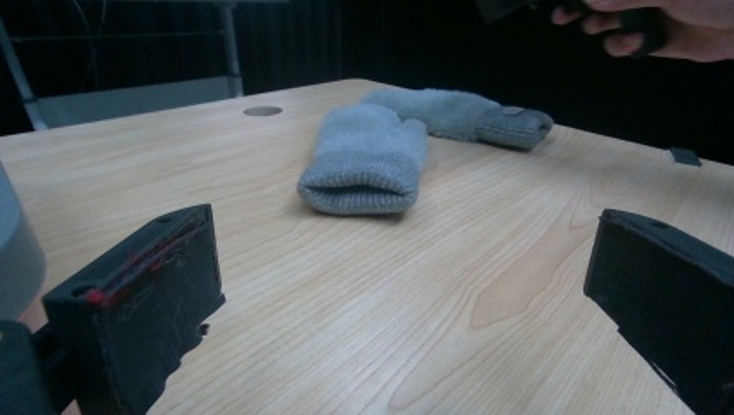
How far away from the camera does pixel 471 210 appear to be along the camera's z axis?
0.277 meters

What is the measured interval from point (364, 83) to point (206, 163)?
0.394 metres

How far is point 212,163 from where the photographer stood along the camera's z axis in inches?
13.30

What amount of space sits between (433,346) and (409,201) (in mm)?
106

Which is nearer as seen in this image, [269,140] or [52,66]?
[269,140]

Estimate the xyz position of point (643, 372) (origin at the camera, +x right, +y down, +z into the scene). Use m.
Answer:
(0.117, 0.070, 0.156)

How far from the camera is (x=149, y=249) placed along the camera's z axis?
0.228ft

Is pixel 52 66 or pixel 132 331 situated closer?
pixel 132 331

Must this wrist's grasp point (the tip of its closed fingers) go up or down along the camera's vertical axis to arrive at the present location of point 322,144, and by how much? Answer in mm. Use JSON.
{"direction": "up", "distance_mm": 57}

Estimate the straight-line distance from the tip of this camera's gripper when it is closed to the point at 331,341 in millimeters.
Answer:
81

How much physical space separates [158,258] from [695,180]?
1.387 ft

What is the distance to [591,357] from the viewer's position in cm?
16.3

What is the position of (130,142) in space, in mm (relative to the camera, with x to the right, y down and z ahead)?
(-238, -65, 378)

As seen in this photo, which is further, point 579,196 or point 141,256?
point 579,196

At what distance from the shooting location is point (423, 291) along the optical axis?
19.8cm

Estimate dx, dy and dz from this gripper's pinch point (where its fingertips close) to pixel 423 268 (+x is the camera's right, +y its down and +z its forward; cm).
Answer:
(2.3, 2.9, 10.3)

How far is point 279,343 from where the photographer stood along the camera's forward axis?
16.6cm

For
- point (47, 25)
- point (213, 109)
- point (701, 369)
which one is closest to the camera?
point (701, 369)

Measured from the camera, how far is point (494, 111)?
403 mm

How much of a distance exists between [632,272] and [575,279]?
15.1cm

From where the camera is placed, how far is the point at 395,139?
12.41 inches

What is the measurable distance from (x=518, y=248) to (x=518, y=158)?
163mm

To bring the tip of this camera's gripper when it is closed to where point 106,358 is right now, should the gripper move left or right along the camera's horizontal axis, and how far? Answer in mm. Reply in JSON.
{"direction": "left", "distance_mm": 51}

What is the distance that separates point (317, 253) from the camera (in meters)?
0.225

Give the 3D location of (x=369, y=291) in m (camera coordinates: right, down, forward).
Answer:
(0.002, 0.045, 0.197)

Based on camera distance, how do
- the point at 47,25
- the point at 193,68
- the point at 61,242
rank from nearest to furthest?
the point at 61,242 → the point at 47,25 → the point at 193,68

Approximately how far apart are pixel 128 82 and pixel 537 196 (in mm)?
1676
